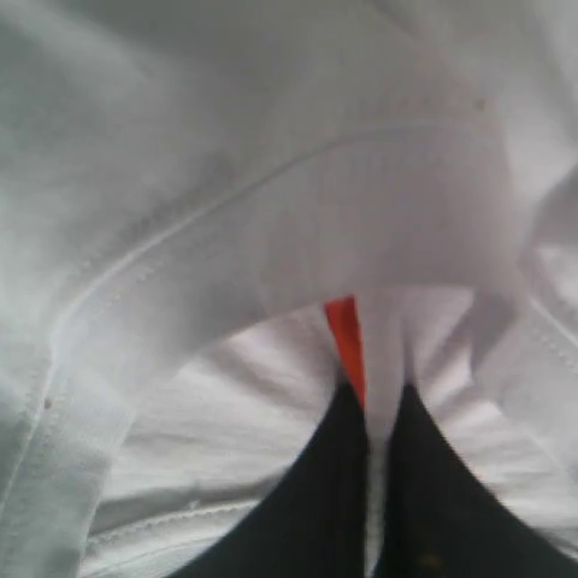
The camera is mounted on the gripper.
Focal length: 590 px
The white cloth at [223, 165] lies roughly 0.060 meters from the fingertips.
